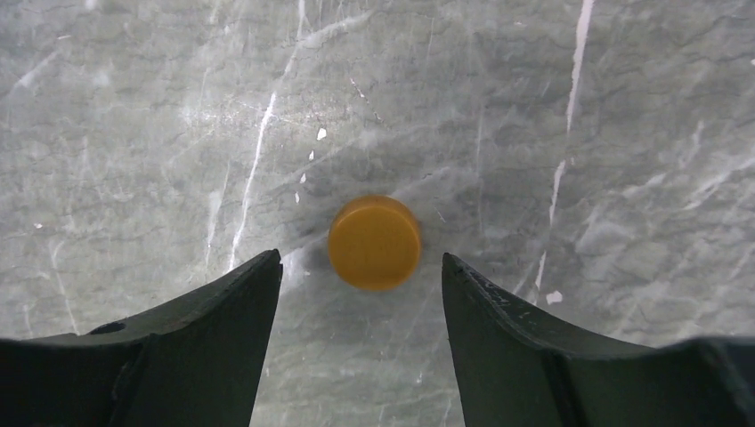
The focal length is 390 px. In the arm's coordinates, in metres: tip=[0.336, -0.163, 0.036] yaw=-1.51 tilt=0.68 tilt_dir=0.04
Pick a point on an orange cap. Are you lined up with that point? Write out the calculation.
Orange cap: at (373, 237)
Going straight down, the gripper lands at: (361, 251)
Offset right in the picture: about 0.005 m
Offset up in the picture: about 0.006 m
Picture right, in the arm's axes = (cos(yaw), sin(yaw)) = (cos(-1.51), sin(-1.51)) = (0.061, -0.998)
Picture up, in the arm's axes = (-sin(yaw), cos(yaw)) = (0.998, 0.061)
Move = offset right * picture right + offset up * picture up = 0.005 * (0.061, -0.998) + 0.006 * (0.998, 0.061) = (0.006, -0.005) m
Goal = tip + move = (0.336, -0.163) + (0.006, -0.005) = (0.342, -0.168) m
Distance to move = sqrt(0.006^2 + (-0.005)^2) = 0.008 m
Lined up (within 0.02 m)? 0.008 < 0.02, so yes
